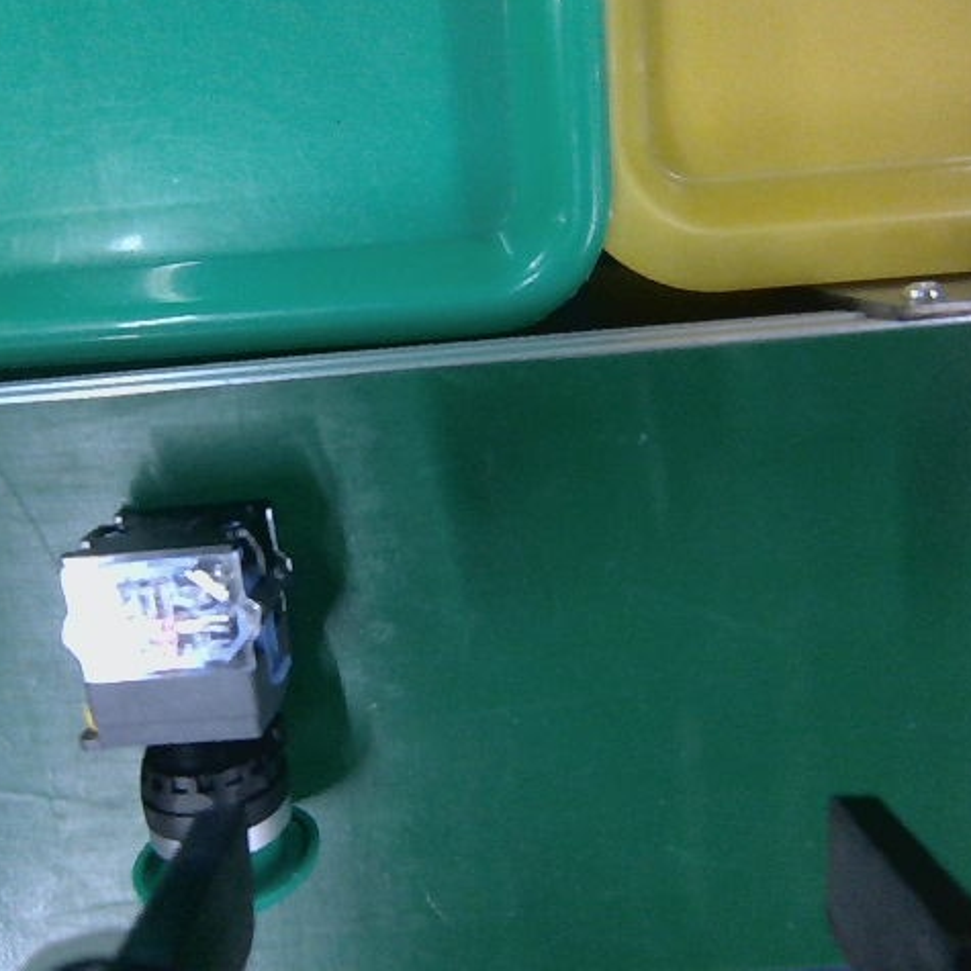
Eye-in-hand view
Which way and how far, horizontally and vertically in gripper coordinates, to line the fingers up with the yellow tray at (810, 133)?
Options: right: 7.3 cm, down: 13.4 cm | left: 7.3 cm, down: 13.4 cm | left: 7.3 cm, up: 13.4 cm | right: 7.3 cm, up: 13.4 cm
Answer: right: 7.3 cm, up: 13.4 cm
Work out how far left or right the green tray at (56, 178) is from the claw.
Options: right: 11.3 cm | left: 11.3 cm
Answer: left: 11.3 cm
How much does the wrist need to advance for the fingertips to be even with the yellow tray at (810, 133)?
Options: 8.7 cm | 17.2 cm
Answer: 8.7 cm
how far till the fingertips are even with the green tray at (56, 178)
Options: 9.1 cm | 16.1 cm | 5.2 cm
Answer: 9.1 cm
